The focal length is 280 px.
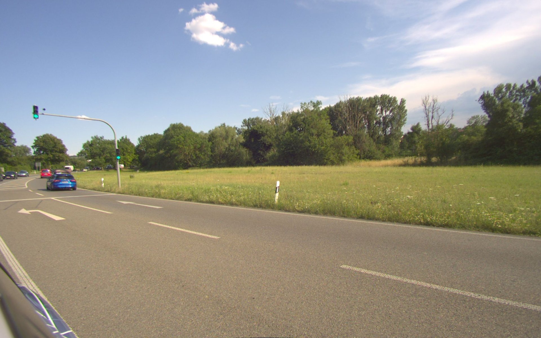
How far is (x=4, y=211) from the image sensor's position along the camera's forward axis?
11357 millimetres

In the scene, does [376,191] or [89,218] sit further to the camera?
[376,191]

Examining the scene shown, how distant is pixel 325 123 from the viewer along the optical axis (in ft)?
186

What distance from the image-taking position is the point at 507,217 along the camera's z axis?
6.41 m

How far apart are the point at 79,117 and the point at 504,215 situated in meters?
24.8

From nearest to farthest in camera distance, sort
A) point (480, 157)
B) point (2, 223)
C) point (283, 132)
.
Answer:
point (2, 223)
point (480, 157)
point (283, 132)

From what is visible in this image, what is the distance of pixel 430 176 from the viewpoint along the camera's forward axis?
16.8 meters

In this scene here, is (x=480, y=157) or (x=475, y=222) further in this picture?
(x=480, y=157)

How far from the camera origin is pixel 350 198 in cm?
1040

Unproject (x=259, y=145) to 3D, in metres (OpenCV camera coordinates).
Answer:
(-1.80, -5.97, 76.31)

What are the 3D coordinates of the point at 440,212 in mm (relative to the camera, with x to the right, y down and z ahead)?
(4714, 1169, 7593)

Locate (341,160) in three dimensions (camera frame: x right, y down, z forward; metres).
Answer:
(13.83, -1.39, 51.58)

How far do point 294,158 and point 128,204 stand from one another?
165ft

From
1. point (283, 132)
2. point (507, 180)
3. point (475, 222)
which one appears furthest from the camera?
point (283, 132)

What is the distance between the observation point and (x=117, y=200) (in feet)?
50.1

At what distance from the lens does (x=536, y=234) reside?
5.75 metres

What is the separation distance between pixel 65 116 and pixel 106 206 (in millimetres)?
12332

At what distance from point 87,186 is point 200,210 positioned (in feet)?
74.2

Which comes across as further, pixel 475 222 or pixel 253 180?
pixel 253 180

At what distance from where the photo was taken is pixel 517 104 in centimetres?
3297

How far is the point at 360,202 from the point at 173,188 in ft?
39.8

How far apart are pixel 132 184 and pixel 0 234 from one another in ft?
56.6

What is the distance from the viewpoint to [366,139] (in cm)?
7269
